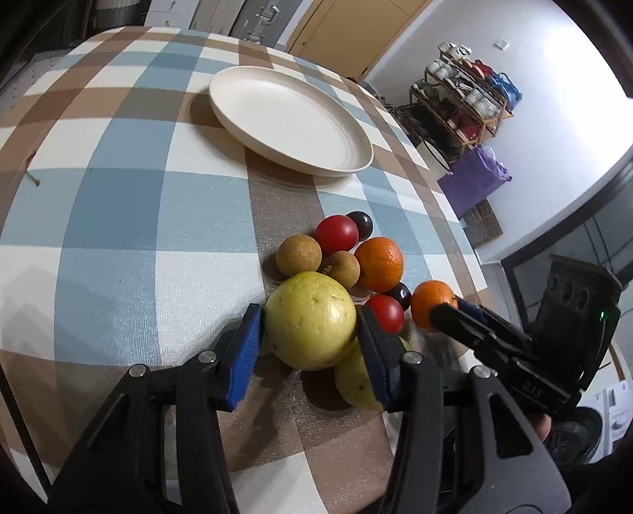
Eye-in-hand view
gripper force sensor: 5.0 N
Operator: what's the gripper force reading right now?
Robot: The gripper force reading is 5.0 N.
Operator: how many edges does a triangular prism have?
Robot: A triangular prism has nine edges.
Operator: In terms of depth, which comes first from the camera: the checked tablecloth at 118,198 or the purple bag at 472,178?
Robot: Of the checked tablecloth at 118,198 and the purple bag at 472,178, the lower depth value goes to the checked tablecloth.
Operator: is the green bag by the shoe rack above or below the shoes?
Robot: The bag is purple, not green, and it's below the shoes.
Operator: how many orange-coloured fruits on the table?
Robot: There are two orange-coloured fruits.
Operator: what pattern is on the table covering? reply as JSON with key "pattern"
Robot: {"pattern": "checked"}
